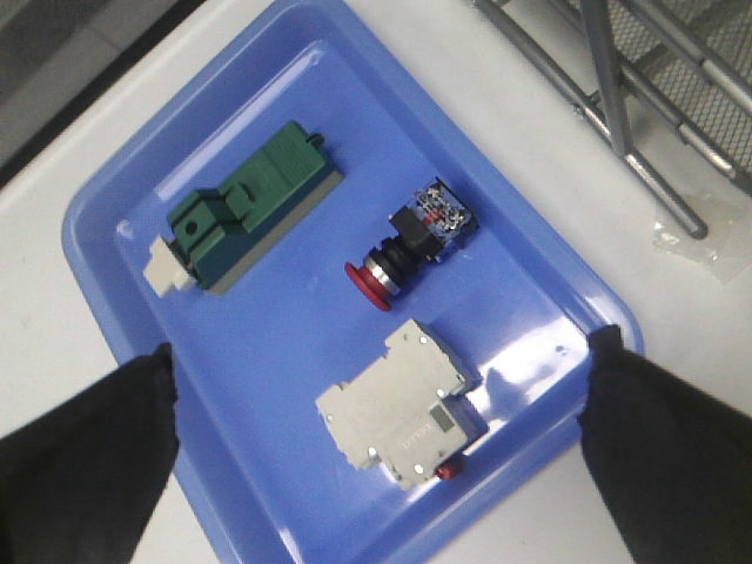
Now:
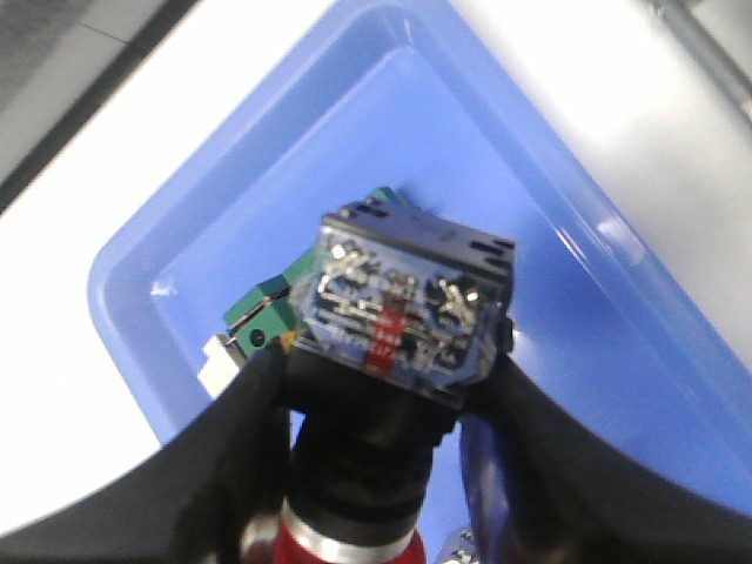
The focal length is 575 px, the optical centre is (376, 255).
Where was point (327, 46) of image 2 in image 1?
[259, 34]
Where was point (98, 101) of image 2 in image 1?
[90, 98]
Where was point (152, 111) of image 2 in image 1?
[131, 103]
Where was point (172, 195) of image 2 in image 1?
[139, 146]
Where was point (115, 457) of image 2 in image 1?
[68, 385]
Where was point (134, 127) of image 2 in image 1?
[116, 116]
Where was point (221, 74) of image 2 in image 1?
[186, 72]
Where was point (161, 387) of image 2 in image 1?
[115, 298]
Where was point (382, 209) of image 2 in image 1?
on the gripper
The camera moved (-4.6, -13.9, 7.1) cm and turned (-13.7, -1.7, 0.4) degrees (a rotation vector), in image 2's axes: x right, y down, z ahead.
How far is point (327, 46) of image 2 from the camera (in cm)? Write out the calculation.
Match in image 1: (259, 34)
Lens distortion: small
Without the rotation = (259, 34) rotated by (13.7, 1.7, -0.4) degrees = (260, -141)
Disparity in y = -141 - 46 = -187 px
Pixels from centre = -141 - 255 = -396 px
Depth = (focal length · move down - pixels from centre · move ahead) / disparity = (575 · (-13.9) - (-396) · 7.1) / (-187) = (-7992.5 - (-2811.6)) / (-187) = -5180.9 / (-187) = 27.7 cm
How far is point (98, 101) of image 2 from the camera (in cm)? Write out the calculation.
Match in image 1: (90, 98)
Lens distortion: small
Without the rotation = (90, 98) rotated by (13.7, 1.7, -0.4) degrees = (82, -57)
Disparity in y = -57 - 101 = -158 px
Pixels from centre = -57 - 255 = -312 px
Depth = (focal length · move down - pixels from centre · move ahead) / disparity = (575 · (-13.9) - (-312) · 7.1) / (-158) = (-7992.5 - (-2215.2)) / (-158) = -5777.3 / (-158) = 36.6 cm
